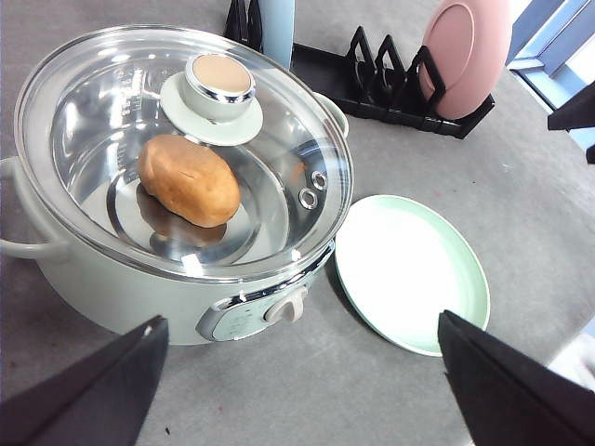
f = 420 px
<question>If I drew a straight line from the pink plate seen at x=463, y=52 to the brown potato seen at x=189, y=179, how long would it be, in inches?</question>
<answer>17.9in.</answer>
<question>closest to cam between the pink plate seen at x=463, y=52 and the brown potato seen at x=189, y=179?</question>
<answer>The brown potato.</answer>
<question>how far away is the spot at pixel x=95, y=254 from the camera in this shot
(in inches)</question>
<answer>9.8in.</answer>
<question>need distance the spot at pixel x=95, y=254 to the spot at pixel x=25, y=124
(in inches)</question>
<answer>3.9in.</answer>
